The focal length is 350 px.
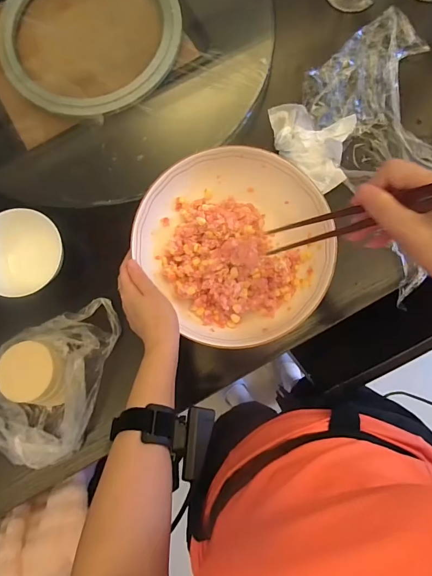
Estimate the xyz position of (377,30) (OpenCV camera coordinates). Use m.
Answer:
(0.267, -0.424, 0.543)

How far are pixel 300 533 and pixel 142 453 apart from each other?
0.171 meters

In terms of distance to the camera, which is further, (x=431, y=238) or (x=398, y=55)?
(x=398, y=55)

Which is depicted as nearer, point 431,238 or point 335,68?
point 431,238

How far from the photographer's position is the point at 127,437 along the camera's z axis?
0.344 meters

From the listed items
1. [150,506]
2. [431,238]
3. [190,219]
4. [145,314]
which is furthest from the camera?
[190,219]

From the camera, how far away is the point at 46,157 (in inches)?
20.28

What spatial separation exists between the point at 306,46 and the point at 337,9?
0.078 metres

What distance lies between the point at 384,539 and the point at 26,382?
17.29 inches

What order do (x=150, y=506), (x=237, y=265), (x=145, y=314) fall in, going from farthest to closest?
(x=237, y=265), (x=145, y=314), (x=150, y=506)

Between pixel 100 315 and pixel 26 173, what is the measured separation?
24.0cm

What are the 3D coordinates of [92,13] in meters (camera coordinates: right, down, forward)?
(-0.208, -0.464, 0.567)

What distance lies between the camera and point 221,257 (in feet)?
1.523

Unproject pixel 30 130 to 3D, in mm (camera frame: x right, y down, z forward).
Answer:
(-293, -251, 547)

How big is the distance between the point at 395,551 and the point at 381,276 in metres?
0.375

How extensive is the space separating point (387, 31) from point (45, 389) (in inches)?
29.40

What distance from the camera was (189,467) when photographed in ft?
1.189

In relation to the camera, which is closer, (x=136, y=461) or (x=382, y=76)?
(x=136, y=461)

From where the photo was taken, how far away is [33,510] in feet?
1.813

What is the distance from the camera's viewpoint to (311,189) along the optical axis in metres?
0.457

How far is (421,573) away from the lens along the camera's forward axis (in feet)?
0.566

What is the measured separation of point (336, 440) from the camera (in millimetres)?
348

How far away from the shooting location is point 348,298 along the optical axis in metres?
0.509
